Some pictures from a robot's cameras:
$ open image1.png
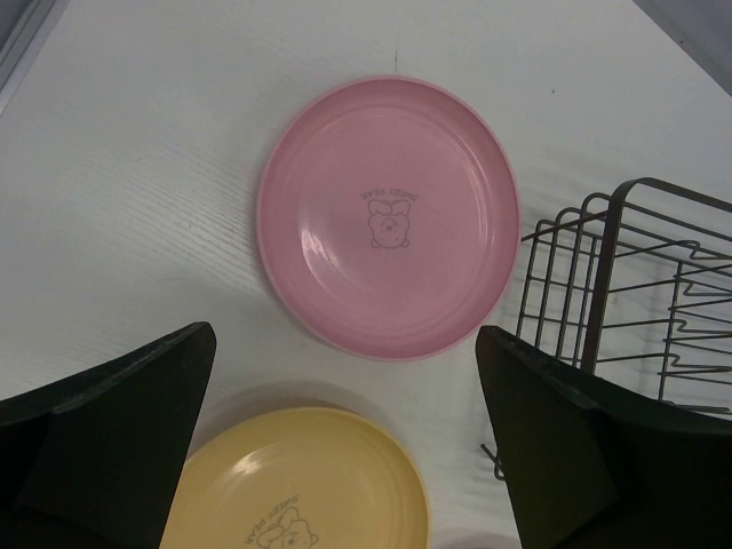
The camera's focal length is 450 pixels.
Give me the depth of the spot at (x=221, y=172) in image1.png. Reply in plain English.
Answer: Maybe 29.4 centimetres.
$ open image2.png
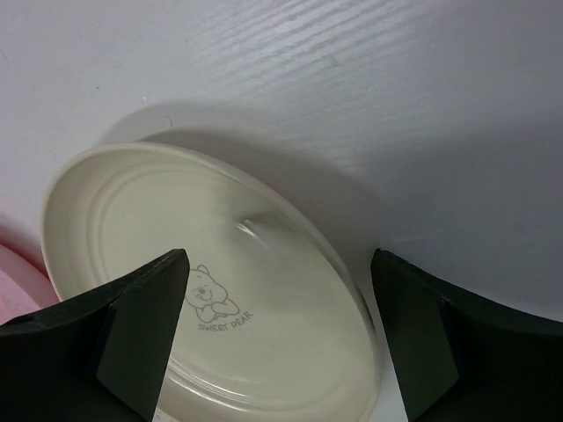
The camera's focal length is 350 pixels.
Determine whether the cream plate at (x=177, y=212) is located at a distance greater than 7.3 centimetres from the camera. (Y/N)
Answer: Y.
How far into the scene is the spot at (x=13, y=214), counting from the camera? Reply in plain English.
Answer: Depth: 23.3 centimetres.
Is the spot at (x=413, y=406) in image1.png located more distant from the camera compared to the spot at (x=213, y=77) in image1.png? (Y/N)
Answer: Y.
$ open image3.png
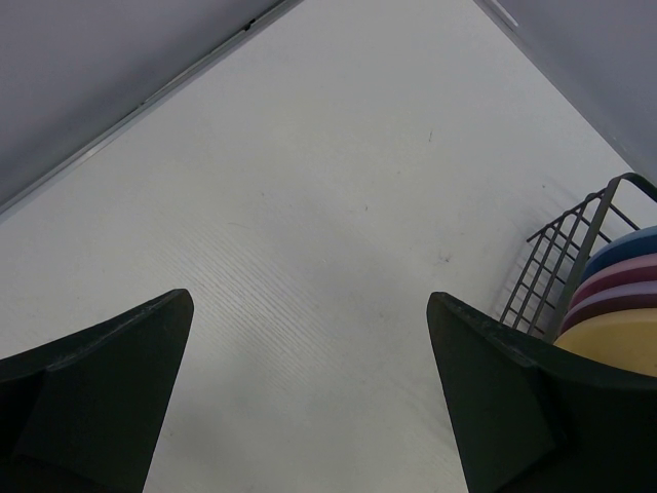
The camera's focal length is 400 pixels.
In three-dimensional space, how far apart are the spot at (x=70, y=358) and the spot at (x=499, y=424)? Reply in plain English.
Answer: 9.4 centimetres
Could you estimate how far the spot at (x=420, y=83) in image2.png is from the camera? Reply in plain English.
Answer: I'd say 10.8 centimetres.
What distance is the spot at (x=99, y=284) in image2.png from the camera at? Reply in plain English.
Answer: Its depth is about 21.2 centimetres.
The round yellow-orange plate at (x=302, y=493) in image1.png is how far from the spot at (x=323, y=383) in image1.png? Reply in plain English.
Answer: Somewhere around 7.8 centimetres.
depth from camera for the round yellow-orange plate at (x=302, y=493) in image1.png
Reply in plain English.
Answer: 31.5 centimetres from the camera.
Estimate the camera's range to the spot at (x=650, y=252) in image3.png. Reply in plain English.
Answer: I'd say 29.6 centimetres.
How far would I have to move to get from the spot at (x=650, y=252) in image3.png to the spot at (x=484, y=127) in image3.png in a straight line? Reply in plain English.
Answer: Around 21.2 centimetres, point to point.
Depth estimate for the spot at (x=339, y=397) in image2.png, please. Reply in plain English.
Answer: Approximately 18.0 centimetres.
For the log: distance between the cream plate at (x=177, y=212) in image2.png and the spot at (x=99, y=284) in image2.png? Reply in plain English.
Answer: Around 8.9 centimetres, point to point.
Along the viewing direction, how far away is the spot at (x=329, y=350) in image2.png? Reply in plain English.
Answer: The spot at (x=329, y=350) in image2.png sits about 16.9 centimetres away.
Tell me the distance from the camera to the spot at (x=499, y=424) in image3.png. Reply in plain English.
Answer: About 9.0 centimetres from the camera.
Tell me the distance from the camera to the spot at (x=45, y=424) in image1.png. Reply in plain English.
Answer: 7.1 centimetres or so.
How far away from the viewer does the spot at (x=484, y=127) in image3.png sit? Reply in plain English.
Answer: Estimated at 44.2 centimetres.
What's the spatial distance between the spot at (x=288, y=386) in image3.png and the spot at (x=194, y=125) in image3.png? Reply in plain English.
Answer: 23.9 centimetres or so.
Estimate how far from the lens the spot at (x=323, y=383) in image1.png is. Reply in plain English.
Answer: Close to 32.1 centimetres.
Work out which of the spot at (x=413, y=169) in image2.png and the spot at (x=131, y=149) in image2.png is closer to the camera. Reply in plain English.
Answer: Going with the spot at (x=413, y=169) in image2.png.
